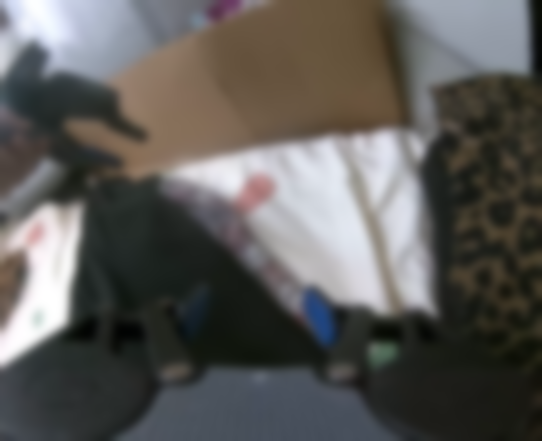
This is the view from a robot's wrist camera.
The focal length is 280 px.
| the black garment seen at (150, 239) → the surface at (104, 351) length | 12.0 inches |
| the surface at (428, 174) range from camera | 9.4 inches |
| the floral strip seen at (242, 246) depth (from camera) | 11.3 inches |
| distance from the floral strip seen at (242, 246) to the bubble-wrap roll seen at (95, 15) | 20.4 inches |
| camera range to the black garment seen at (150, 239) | 13.3 inches |
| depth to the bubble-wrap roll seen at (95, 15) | 13.6 inches |
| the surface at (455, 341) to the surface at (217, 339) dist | 8.0 inches |
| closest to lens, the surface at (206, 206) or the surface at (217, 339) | the surface at (217, 339) |
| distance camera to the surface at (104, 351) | 2.2 inches |
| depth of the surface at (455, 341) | 2.4 inches |
